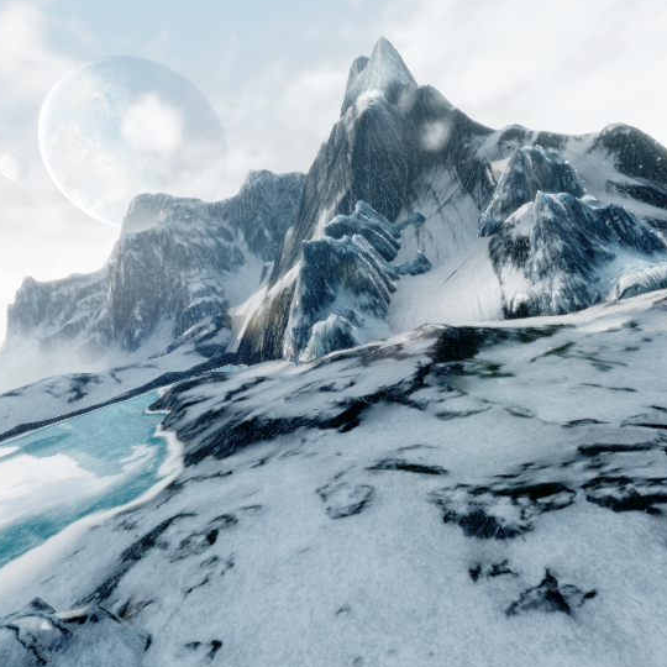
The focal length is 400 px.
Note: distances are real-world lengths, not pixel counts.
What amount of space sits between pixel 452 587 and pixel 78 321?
257 ft

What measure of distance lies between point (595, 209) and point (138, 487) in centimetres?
2433

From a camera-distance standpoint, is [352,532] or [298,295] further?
[298,295]

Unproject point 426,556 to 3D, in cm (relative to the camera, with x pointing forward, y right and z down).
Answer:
(443, 101, 244)

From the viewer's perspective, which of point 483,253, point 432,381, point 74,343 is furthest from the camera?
point 74,343

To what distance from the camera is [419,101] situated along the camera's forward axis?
1768 inches

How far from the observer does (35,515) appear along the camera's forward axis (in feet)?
34.7

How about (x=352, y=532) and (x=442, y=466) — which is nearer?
(x=352, y=532)

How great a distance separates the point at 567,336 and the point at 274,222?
6707 centimetres

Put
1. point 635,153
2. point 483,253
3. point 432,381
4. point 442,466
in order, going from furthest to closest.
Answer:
point 635,153, point 483,253, point 432,381, point 442,466

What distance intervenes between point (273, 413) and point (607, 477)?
26.8 feet

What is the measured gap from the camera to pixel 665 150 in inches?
1138

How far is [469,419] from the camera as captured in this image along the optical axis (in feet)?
26.6

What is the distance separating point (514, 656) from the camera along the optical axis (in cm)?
306

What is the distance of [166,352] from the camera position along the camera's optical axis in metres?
48.1

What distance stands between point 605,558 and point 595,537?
0.26 metres

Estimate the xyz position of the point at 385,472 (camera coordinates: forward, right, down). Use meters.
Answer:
(6.55, 0.84, 2.26)

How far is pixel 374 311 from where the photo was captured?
955 inches

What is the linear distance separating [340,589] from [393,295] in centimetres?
2278

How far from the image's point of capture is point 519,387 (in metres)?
9.24

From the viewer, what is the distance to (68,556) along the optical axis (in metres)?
7.18

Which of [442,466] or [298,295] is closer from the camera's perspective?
[442,466]

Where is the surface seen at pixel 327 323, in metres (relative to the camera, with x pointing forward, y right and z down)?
(22.64, -0.36, -0.63)
